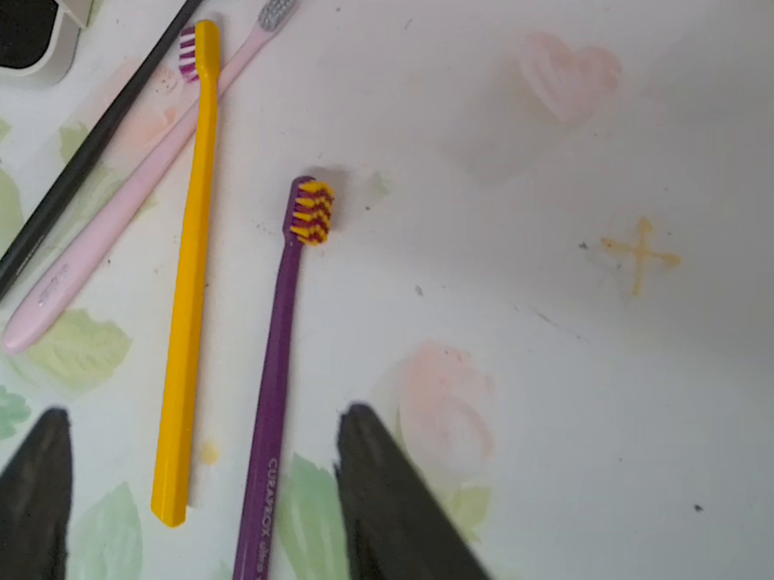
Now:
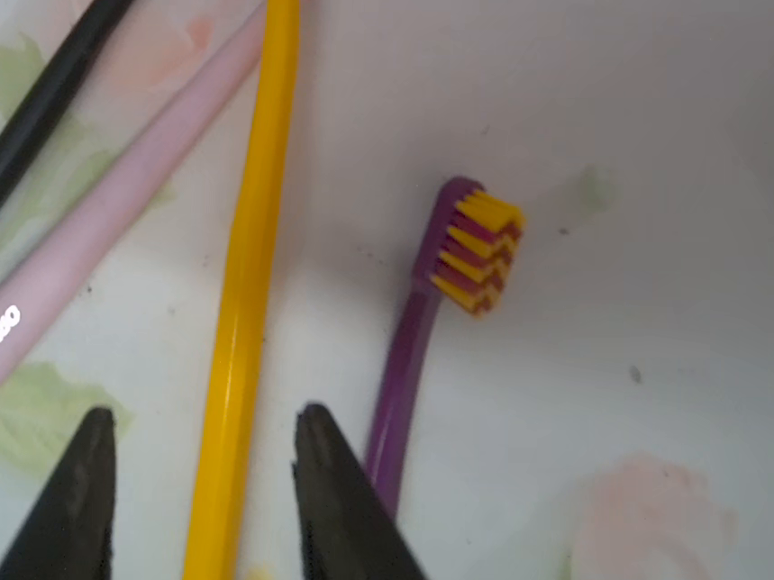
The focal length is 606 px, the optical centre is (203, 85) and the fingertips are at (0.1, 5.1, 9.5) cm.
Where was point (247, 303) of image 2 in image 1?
[195, 266]
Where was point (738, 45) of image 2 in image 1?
[441, 104]
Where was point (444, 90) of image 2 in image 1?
[295, 135]
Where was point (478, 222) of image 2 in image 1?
[308, 191]
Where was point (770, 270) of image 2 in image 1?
[481, 222]
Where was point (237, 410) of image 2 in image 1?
[191, 331]
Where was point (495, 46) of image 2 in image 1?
[319, 111]
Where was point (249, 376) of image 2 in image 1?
[197, 311]
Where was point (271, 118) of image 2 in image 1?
[203, 159]
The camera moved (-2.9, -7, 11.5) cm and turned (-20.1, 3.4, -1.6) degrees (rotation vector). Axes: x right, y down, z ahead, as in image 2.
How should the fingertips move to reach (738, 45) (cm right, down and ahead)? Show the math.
Match in image 1: (441, 104)
Lens distortion: small
With the camera's turn undone = (441, 104) rotated by (20.1, -3.4, 1.6) degrees = (413, -107)
Shift in x = 413 - 738 = -325 px
Pixels from centre = 413 - 203 = 210 px
Depth = (focal length * move right - pixels from centre * move ahead) / shift = (606 * (-2.9) - 210 * 11.5) / (-325) = (-1757.4 - 2415) / (-325) = -4172.4 / (-325) = 12.8 cm
Right of the camera = (x - centre x) * depth / focal length = (738 - 203) * 12.8 / 606 = 11.3 cm
Down from the camera = (y - centre y) * depth / focal length = (45 - 85) * 12.8 / 606 = -0.8 cm
From the fingertips = (right, down, depth) - fingertips = (11.3, -0.8, 12.8) - (0.1, 5.1, 9.5) = (11.2, -5.9, 3.3) cm
Between the fingers? no
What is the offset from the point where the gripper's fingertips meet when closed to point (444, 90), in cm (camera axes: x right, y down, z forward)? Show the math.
Match in image 1: (295, 135)
Lens distortion: small
With the camera's turn undone = (295, 135) rotated by (20.1, -3.4, 1.6) degrees = (262, -79)
Shift in x = 262 - 444 = -182 px
Pixels from centre = 262 - 203 = 59 px
Depth = (focal length * move right - pixels from centre * move ahead) / shift = (606 * (-2.9) - 59 * 11.5) / (-182) = (-1757.4 - 678.5) / (-182) = -2435.9 / (-182) = 13.4 cm
Right of the camera = (x - centre x) * depth / focal length = (444 - 203) * 13.4 / 606 = 5.3 cm
Down from the camera = (y - centre y) * depth / focal length = (90 - 85) * 13.4 / 606 = 0.1 cm
From the fingertips = (right, down, depth) - fingertips = (5.3, 0.1, 13.4) - (0.1, 5.1, 9.5) = (5.2, -5.0, 3.9) cm
Between the fingers? no
